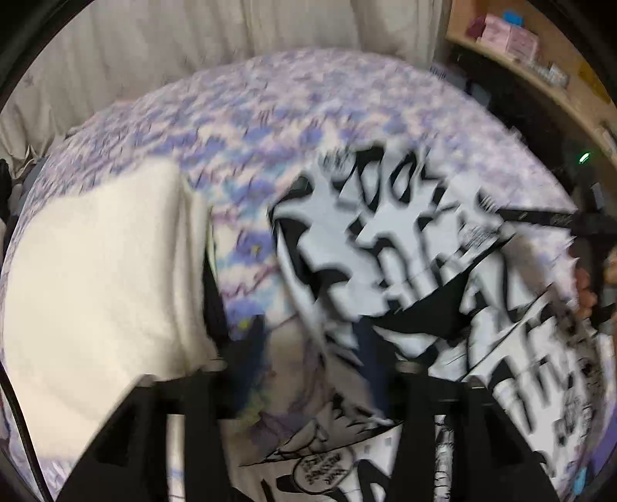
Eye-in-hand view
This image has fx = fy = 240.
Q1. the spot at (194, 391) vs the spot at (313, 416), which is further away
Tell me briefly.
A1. That would be the spot at (313, 416).

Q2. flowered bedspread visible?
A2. yes

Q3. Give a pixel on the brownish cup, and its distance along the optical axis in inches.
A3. I don't see the brownish cup anywhere in the frame.

